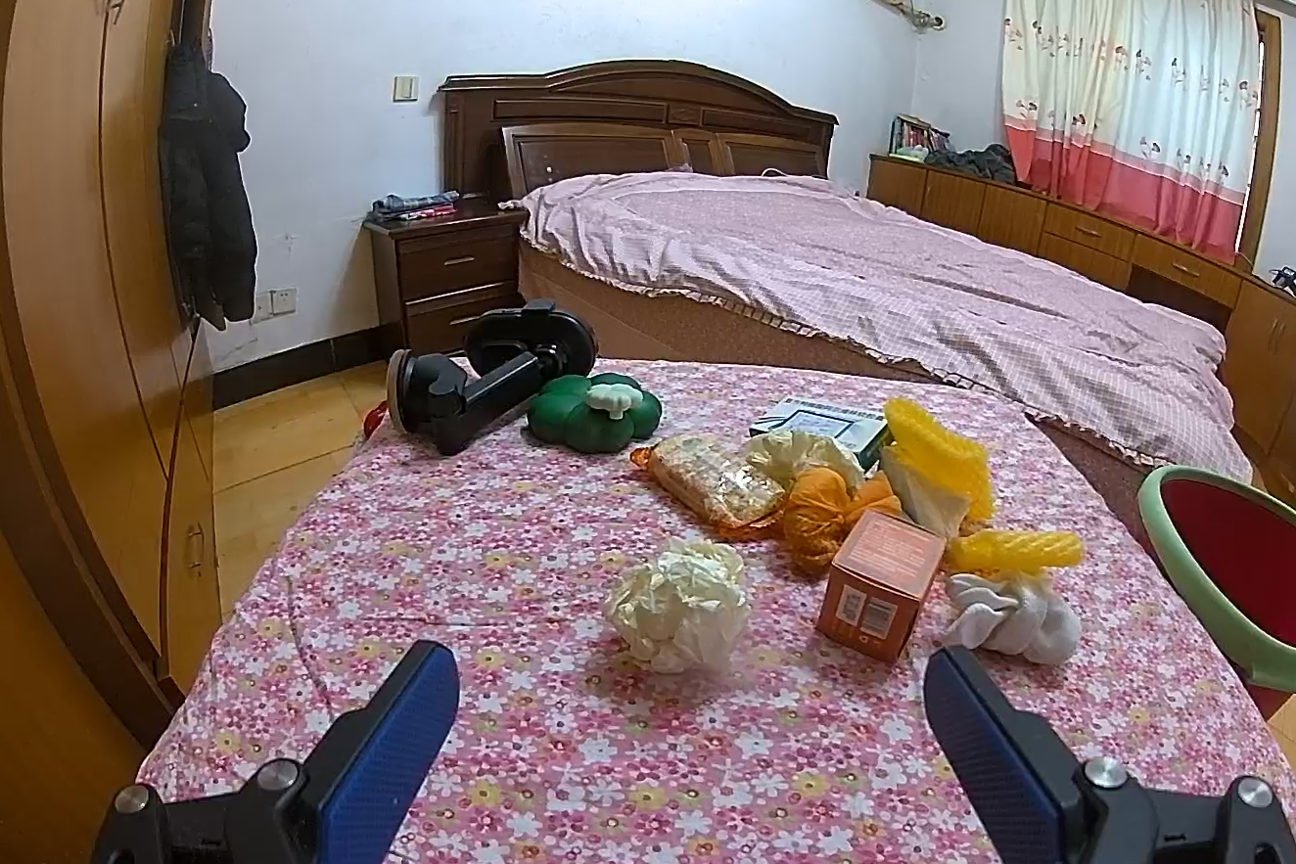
[INFO] the orange box end-to-end length: 2.6 inches.
[INFO] distance between the crumpled cream wrapper at pixel [678, 607] and the orange box at pixel [881, 584]: 3.4 inches.
[INFO] farther item, the orange box vs the floral-covered table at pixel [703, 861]: The orange box.
